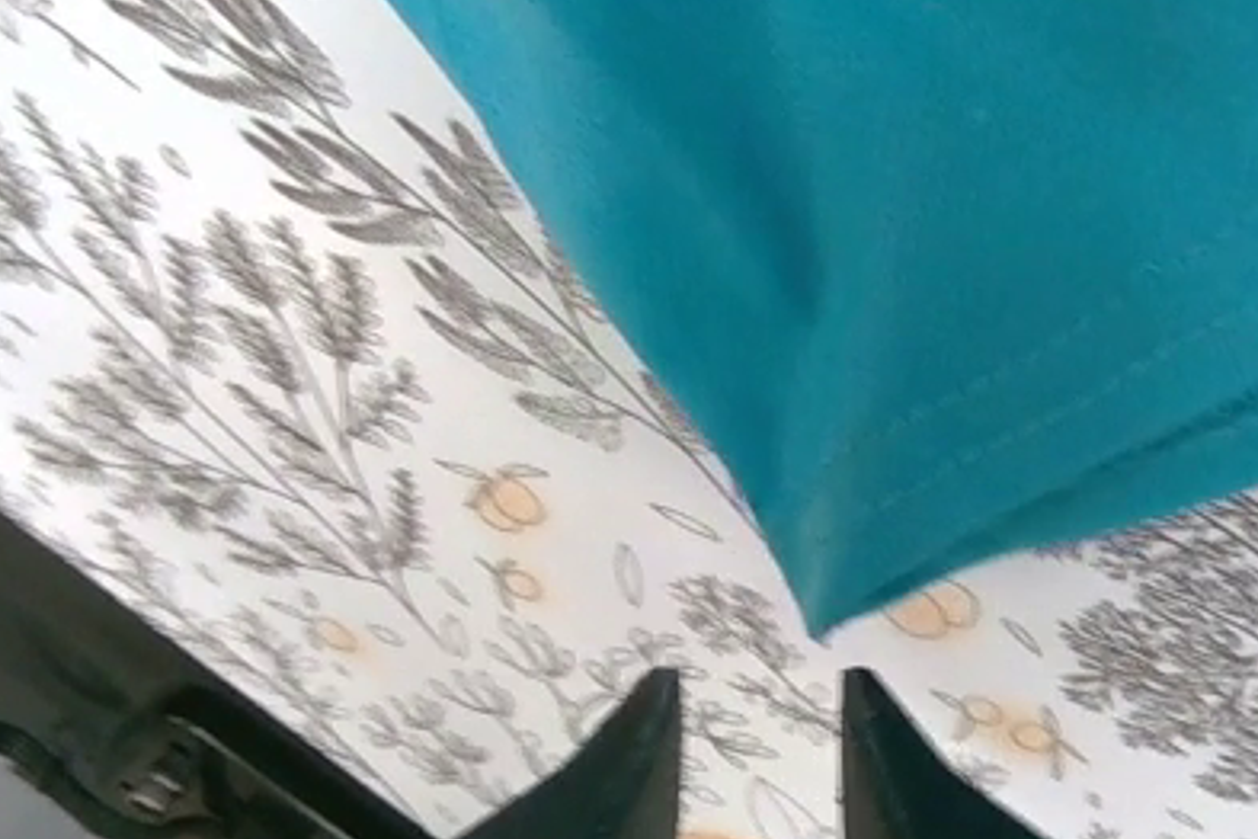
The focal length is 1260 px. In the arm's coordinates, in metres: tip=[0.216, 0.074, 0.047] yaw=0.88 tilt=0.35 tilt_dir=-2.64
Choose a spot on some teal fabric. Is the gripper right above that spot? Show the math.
Teal fabric: at (1057, 139)
Where the gripper would land: (821, 551)
Gap right in the image ≈ 0.022 m
Gap up in the image ≈ 0.057 m
Image right, in the arm's axes = (cos(yaw), sin(yaw)) = (cos(0.88), sin(0.88)) = (0.637, 0.771)
Image up, in the arm's axes = (-sin(yaw), cos(yaw)) = (-0.771, 0.637)
Move = gap right × image right + gap up × image up = 0.022 × (0.637, 0.771) + 0.057 × (-0.771, 0.637) = (-0.030, 0.053) m
Goal = tip + move = (0.216, 0.074) + (-0.030, 0.053) = (0.186, 0.127) m
Distance to move = √((-0.030)² + 0.053²) = 0.061 m
Lined up (within 0.02 m)? 0.061 ≥ 0.02, so no
